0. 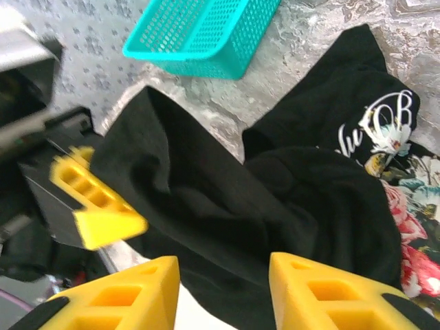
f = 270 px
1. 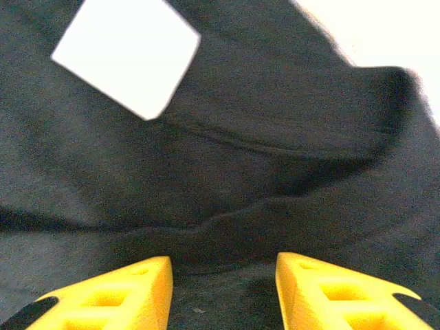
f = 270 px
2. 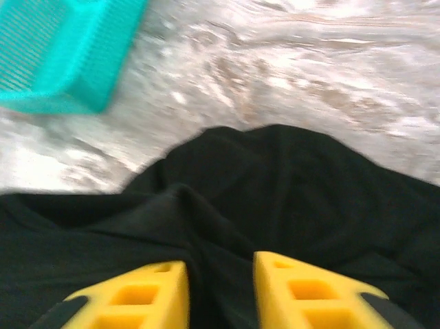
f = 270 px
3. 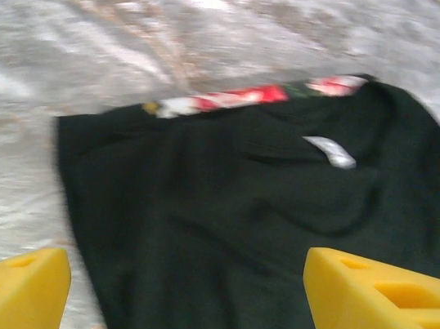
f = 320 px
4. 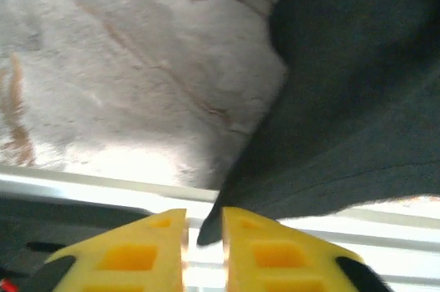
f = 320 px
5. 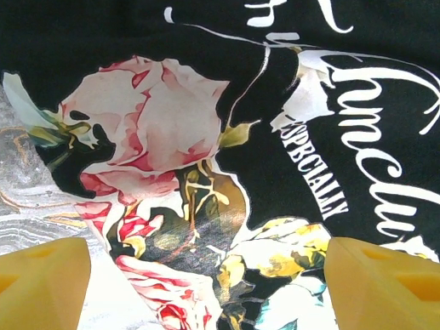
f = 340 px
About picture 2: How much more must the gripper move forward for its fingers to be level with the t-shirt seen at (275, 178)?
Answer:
About 19.8 centimeters.
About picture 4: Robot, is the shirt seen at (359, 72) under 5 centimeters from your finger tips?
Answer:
Nope.
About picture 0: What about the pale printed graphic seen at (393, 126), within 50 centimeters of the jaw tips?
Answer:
Yep.
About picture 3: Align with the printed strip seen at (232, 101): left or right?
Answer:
Right.
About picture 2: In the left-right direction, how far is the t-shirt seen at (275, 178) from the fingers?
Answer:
6.1 centimeters right.
